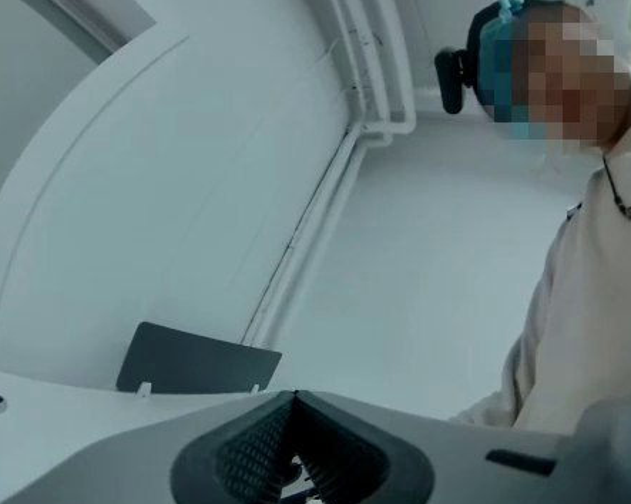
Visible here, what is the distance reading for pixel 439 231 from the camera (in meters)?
1.251

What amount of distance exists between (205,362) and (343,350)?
695mm

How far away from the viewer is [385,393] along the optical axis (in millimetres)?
887

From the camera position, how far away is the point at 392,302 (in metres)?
1.119

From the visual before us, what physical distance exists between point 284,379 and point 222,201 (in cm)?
96.5

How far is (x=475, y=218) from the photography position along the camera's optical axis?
1.223 m

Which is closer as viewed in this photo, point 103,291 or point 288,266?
point 103,291

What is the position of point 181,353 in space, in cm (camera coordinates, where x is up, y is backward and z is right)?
(-32.8, -57.7, -44.3)

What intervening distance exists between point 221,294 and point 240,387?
18.23 inches

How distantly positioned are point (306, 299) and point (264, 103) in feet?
3.470

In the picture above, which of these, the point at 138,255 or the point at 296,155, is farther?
the point at 296,155

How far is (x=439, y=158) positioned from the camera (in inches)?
60.85

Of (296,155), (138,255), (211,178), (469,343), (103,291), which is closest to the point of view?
(103,291)

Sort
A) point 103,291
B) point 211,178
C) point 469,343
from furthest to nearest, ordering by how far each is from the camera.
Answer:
1. point 469,343
2. point 211,178
3. point 103,291

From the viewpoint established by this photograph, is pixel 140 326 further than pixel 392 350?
No

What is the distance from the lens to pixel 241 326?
0.972 meters

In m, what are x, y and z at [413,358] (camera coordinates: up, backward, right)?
(-0.506, -0.939, 0.497)

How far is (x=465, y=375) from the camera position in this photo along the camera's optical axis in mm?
825

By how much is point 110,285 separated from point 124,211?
223mm

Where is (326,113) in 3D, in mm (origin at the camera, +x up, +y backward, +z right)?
(915, -1336, 87)

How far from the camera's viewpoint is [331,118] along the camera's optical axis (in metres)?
1.386

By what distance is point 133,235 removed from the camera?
520 millimetres

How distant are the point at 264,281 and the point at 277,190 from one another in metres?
0.468
